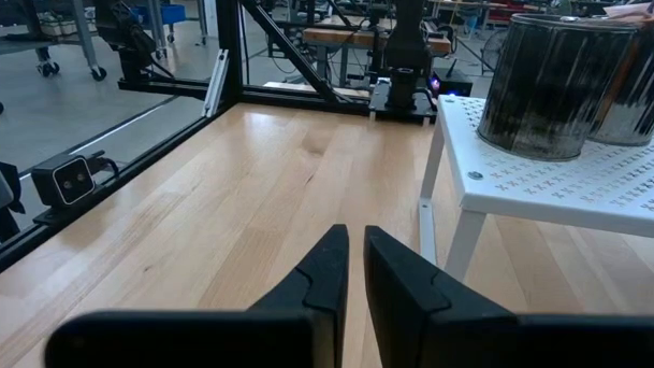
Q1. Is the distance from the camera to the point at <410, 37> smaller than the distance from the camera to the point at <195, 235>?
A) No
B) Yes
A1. A) No

